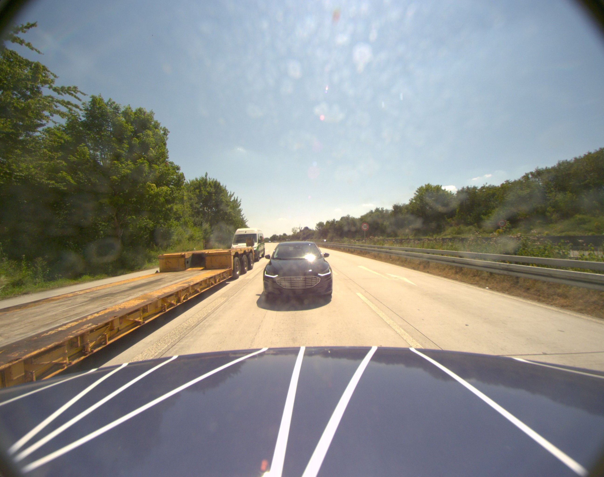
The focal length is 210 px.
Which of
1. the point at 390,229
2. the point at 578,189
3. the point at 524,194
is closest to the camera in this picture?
the point at 578,189

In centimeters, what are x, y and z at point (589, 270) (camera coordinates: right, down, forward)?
(584, 61, 433)

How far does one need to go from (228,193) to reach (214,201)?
7.42 meters

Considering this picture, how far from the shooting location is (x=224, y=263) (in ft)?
25.9

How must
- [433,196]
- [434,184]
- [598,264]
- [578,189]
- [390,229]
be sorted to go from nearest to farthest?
[598,264], [578,189], [433,196], [434,184], [390,229]

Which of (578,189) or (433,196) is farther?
(433,196)

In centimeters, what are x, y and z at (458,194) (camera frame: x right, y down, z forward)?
(2228, -663, 3036)

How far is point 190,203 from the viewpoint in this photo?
31.7m

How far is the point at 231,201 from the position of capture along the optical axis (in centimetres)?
4364

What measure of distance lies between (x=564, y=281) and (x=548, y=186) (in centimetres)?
2340

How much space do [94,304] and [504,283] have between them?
10.3m

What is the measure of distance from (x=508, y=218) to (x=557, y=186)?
14.2ft

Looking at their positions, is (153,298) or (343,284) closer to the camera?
(153,298)

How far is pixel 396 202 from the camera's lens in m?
44.5

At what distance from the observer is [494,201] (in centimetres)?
2733

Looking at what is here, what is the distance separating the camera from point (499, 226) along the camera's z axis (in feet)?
70.2

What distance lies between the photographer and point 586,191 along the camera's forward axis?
57.1 feet

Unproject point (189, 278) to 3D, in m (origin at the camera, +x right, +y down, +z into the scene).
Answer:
(-3.70, 1.23, 6.91)

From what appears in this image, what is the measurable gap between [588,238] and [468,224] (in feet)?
45.4

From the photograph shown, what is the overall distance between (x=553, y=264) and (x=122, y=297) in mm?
10740

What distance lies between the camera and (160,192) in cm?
1344

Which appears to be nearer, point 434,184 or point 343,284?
point 343,284

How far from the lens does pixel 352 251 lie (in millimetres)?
22591
